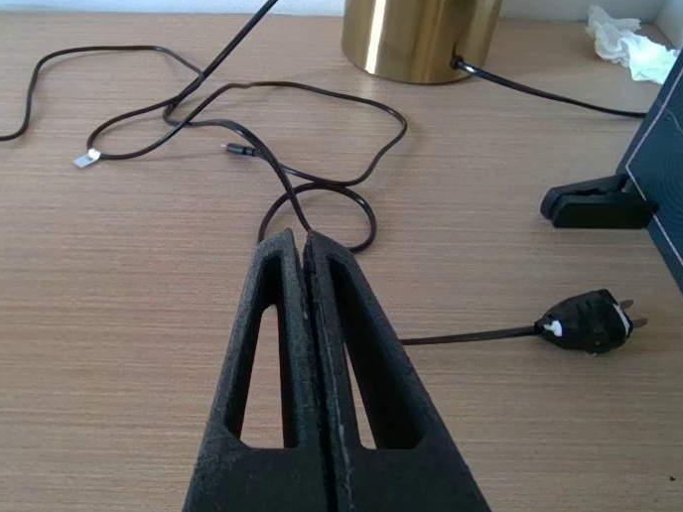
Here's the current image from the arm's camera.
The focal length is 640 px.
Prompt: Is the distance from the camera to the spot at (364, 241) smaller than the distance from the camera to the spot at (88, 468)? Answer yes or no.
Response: No

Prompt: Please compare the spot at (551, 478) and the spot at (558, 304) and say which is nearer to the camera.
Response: spot at (551, 478)

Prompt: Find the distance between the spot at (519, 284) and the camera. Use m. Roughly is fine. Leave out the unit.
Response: 0.39

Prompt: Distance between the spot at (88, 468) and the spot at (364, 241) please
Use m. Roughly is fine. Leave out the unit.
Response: 0.20

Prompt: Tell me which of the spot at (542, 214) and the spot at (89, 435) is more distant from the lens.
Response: spot at (542, 214)

